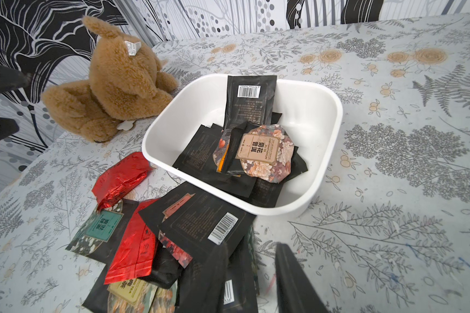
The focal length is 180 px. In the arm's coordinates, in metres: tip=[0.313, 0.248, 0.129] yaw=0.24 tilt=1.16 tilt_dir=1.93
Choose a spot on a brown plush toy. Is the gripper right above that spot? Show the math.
Brown plush toy: at (125, 91)
Where the gripper would land: (282, 280)
Error right in the picture ~ -0.256 m
Error up in the picture ~ 0.273 m
Picture right, in the arm's axes = (cos(yaw), sin(yaw)) = (cos(0.24), sin(0.24)) = (0.971, 0.238)
Picture up, in the arm's axes = (-sin(yaw), cos(yaw)) = (-0.238, 0.971)
Move = error right * picture right + error up * picture up = -0.256 * (0.971, 0.238) + 0.273 * (-0.238, 0.971) = (-0.314, 0.204) m
Goal = tip + move = (0.313, 0.248) + (-0.314, 0.204) = (-0.001, 0.452) m
Distance to move = sqrt((-0.314)**2 + 0.204**2) = 0.374 m
Lined up (within 0.02 m)? 0.374 >= 0.02, so no
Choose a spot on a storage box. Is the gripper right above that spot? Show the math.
Storage box: at (308, 106)
Where the gripper would land: (282, 280)
Error right in the picture ~ 0.060 m
Error up in the picture ~ 0.176 m
Picture right, in the arm's axes = (cos(yaw), sin(yaw)) = (cos(0.24), sin(0.24)) = (0.971, 0.238)
Picture up, in the arm's axes = (-sin(yaw), cos(yaw)) = (-0.238, 0.971)
Move = error right * picture right + error up * picture up = 0.060 * (0.971, 0.238) + 0.176 * (-0.238, 0.971) = (0.016, 0.185) m
Goal = tip + move = (0.313, 0.248) + (0.016, 0.185) = (0.329, 0.433) m
Distance to move = sqrt(0.016**2 + 0.185**2) = 0.186 m
Lined up (within 0.02 m)? 0.186 >= 0.02, so no
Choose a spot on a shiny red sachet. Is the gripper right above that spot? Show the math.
Shiny red sachet: at (123, 176)
Where the gripper would land: (282, 280)
Error right in the picture ~ -0.231 m
Error up in the picture ~ 0.128 m
Picture right, in the arm's axes = (cos(yaw), sin(yaw)) = (cos(0.24), sin(0.24)) = (0.971, 0.238)
Picture up, in the arm's axes = (-sin(yaw), cos(yaw)) = (-0.238, 0.971)
Move = error right * picture right + error up * picture up = -0.231 * (0.971, 0.238) + 0.128 * (-0.238, 0.971) = (-0.255, 0.069) m
Goal = tip + move = (0.313, 0.248) + (-0.255, 0.069) = (0.058, 0.317) m
Distance to move = sqrt((-0.255)**2 + 0.069**2) = 0.264 m
Lined up (within 0.02 m)? 0.264 >= 0.02, so no
